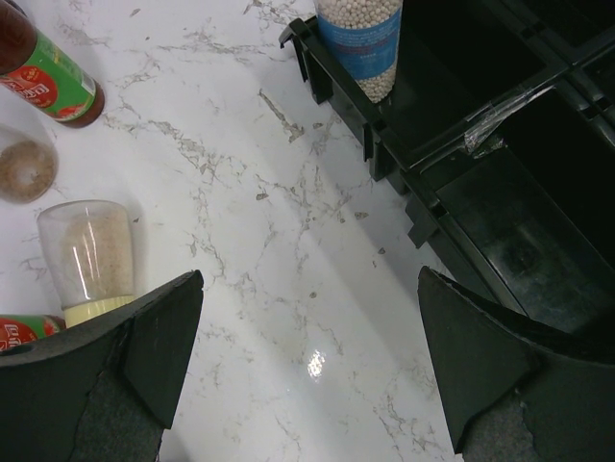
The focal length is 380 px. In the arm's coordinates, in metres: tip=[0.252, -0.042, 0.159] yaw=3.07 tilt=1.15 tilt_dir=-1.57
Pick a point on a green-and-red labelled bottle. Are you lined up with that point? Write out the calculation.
Green-and-red labelled bottle: pixel (36, 69)
Where the gripper would land if lowered vertically: (341, 307)
Offset right in the image ≈ -0.226 m
Offset up in the image ≈ 0.178 m
Image right, in the arm's axes = (cos(yaw), sin(yaw)) = (cos(3.07), sin(3.07)) = (-0.997, 0.072)
Image up, in the arm's axes = (-sin(yaw), cos(yaw)) = (-0.072, -0.997)
Move = offset right × image right + offset up × image up = -0.226 × (-0.997, 0.072) + 0.178 × (-0.072, -0.997) = (0.213, -0.194) m
Goal = tip + move = (0.252, -0.042) + (0.213, -0.194) = (0.465, -0.236) m
Length of the move = √(0.213² + (-0.194)²) = 0.288 m
Lined up (within 0.02 m)? 0.288 ≥ 0.02, so no
